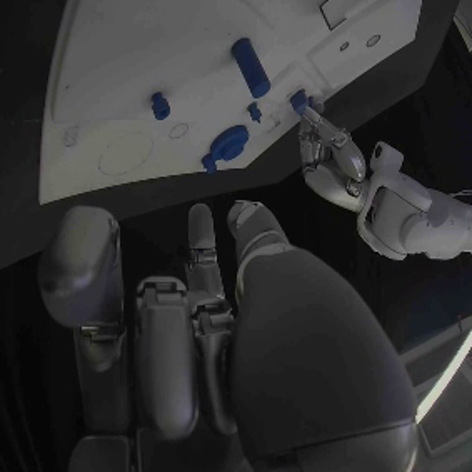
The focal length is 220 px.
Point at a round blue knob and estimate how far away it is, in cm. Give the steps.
Position in the image: (227, 145)
Edge pixels: (203, 160), (247, 134)
Apparent span = sqrt((247 - 203)^2 + (160 - 134)^2) = 51 px
True span ≈ 7.2 cm
Distance = focal length * true span / apparent span = 220 * 7.2 / 51 = 31.1 cm
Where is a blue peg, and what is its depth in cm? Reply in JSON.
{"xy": [251, 65], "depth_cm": 14.1}
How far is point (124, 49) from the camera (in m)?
0.093
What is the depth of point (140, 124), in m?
0.177
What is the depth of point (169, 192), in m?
0.365
